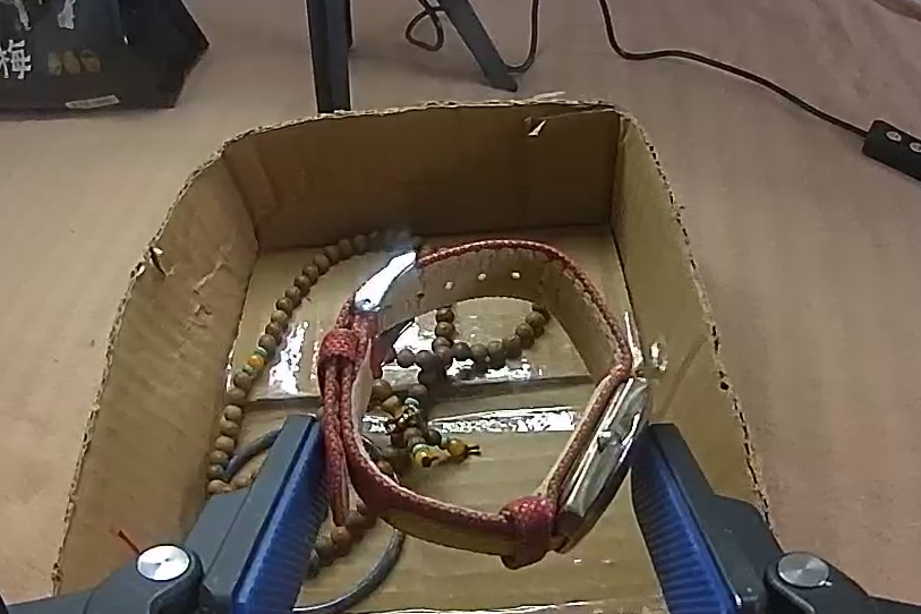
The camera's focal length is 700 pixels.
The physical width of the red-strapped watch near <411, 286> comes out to 5.4 centimetres.
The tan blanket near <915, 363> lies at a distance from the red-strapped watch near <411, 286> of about 22.0 centimetres.
